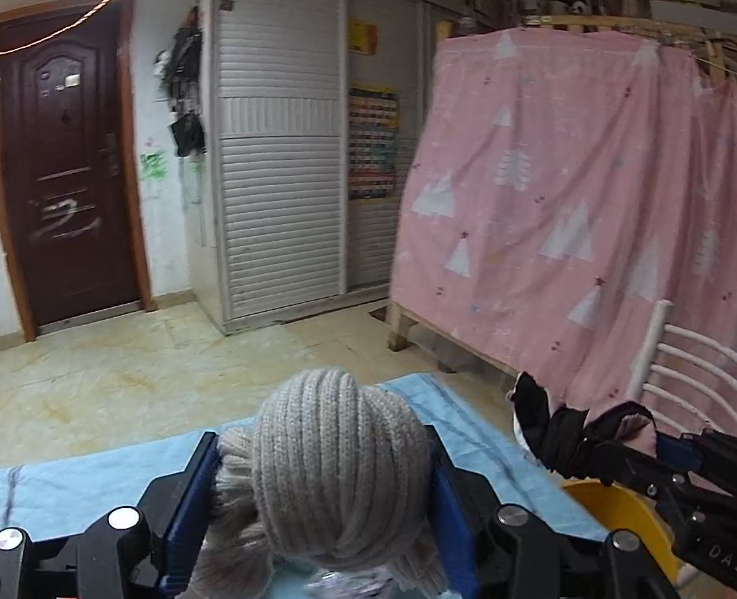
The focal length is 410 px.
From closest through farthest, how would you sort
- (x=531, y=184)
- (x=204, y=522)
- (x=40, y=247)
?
(x=204, y=522)
(x=531, y=184)
(x=40, y=247)

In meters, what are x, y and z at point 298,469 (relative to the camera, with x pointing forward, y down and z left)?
(0.085, 0.038, 0.015)

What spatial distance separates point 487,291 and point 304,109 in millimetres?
1266

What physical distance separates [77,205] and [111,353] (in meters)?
0.920

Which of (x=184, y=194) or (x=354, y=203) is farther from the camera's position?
(x=354, y=203)

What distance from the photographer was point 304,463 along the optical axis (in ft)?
0.282

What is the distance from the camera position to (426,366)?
1912 mm

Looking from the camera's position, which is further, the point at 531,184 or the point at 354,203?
the point at 354,203

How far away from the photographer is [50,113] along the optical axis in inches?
63.26

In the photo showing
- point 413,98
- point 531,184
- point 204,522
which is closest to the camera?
point 204,522

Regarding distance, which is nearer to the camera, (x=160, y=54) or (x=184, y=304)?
(x=160, y=54)

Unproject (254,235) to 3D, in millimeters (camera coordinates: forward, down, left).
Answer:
(1978, -330, 566)

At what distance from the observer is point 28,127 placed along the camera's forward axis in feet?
5.048

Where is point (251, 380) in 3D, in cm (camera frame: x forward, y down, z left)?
(171.4, 35.4, 51.1)

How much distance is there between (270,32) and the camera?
164.8 cm

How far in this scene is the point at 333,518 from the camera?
0.085 metres

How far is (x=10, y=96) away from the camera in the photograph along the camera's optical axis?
4.569ft

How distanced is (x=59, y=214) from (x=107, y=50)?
3.359 feet

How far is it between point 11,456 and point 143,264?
1429 millimetres

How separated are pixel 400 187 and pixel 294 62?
1033 mm

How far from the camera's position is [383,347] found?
2.053m

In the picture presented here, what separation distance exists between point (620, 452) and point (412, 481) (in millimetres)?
135

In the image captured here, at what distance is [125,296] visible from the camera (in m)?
2.236
